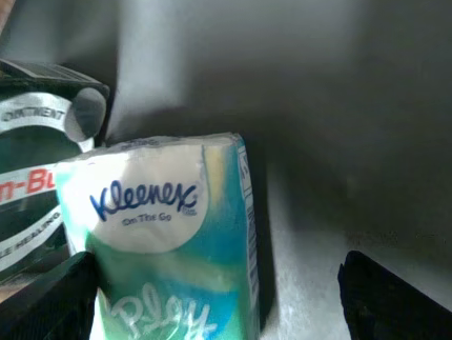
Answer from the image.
<question>Tell me the horizontal and vertical moves to align the end effector with the packet seen at (155, 192). (Unit: inches)</question>
<answer>Left: 0.5 inches, up: 1.1 inches.</answer>
